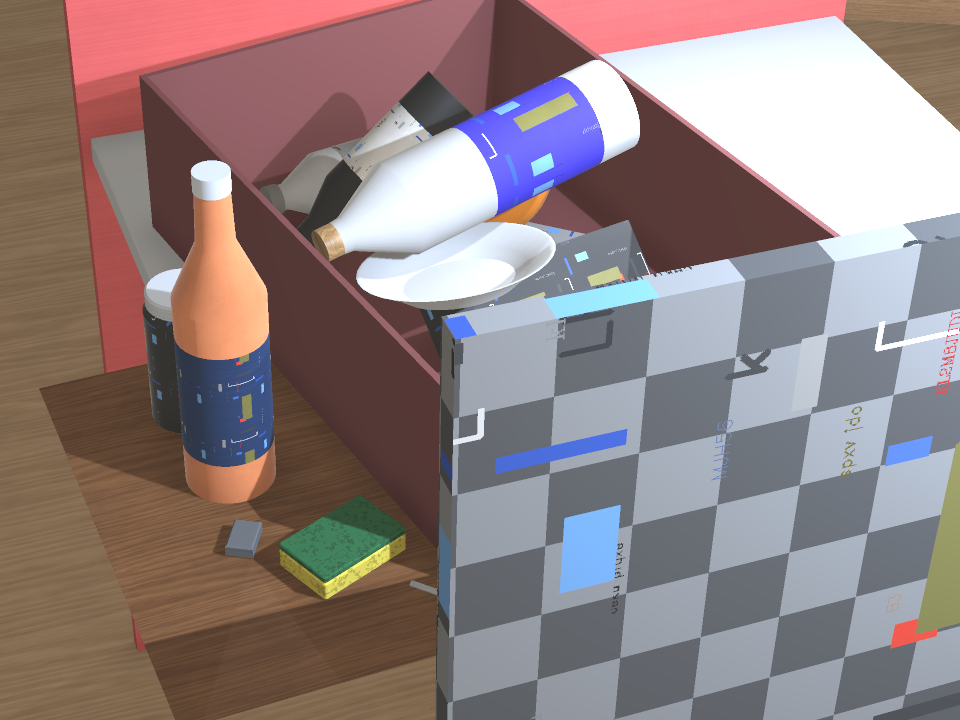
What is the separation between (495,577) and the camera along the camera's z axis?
1092 millimetres

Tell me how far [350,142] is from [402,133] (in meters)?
0.139

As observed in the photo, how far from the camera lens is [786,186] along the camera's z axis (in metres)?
2.103

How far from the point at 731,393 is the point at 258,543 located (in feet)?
2.201

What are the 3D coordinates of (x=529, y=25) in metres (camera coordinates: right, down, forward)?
(0.050, -0.337, 2.048)

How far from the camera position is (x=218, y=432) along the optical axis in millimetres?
1644

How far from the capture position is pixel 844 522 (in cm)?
116.9

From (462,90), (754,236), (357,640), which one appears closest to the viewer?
(357,640)

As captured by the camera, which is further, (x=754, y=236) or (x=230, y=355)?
(x=754, y=236)

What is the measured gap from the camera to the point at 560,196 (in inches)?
81.55

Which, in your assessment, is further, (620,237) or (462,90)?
(462,90)

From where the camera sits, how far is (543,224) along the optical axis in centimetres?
203.0

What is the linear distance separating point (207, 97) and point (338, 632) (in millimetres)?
623

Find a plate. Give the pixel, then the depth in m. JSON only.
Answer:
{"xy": [459, 267], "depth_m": 1.796}

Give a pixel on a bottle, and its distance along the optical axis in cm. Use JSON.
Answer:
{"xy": [486, 165], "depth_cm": 177.2}

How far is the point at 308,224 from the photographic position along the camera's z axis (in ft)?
6.303

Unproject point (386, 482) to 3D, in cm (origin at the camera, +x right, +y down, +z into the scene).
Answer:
(-7.8, 10.2, 170.0)

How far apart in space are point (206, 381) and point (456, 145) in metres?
0.326

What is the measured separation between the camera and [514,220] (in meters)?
1.930
